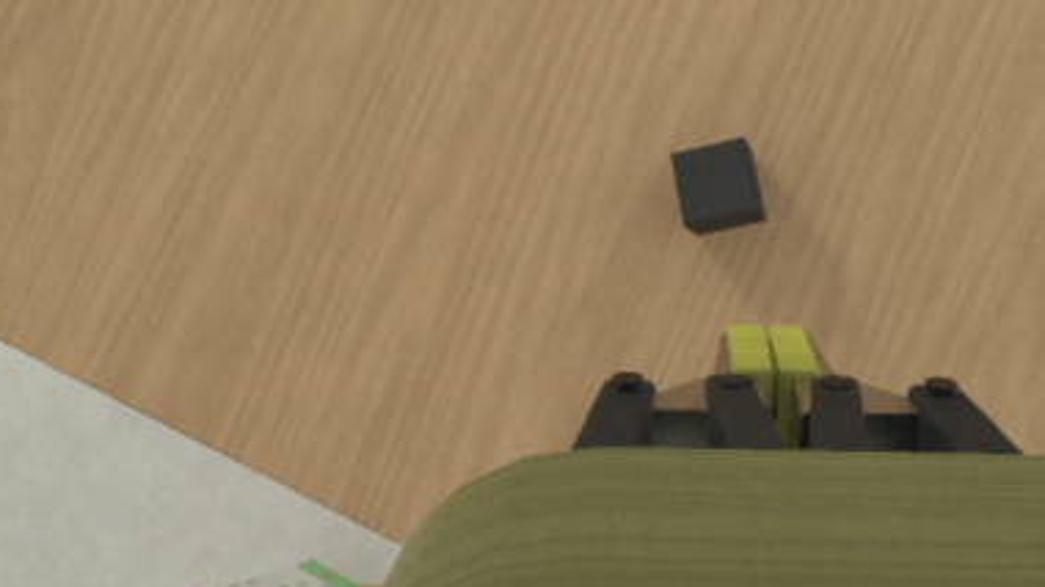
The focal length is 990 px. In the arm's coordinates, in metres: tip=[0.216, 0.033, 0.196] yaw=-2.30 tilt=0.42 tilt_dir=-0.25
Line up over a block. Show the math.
Block: at (718, 186)
Where the gripper would land: (825, 378)
Offset right in the picture ≈ -0.036 m
Offset up in the picture ≈ 0.067 m
Picture right, in the arm's axes = (cos(yaw), sin(yaw)) = (cos(-2.30), sin(-2.30)) = (-0.666, -0.746)
Picture up, in the arm's axes = (-sin(yaw), cos(yaw)) = (0.746, -0.666)
Move = offset right × picture right + offset up × picture up = -0.036 × (-0.666, -0.746) + 0.067 × (0.746, -0.666) = (0.074, -0.018) m
New position = tip + move = (0.216, 0.033) + (0.074, -0.018) = (0.290, 0.015) m
Length of the move = √(0.074² + (-0.018)²) = 0.076 m
Already lined up (within 0.02 m)? 0.076 ≥ 0.02, so no
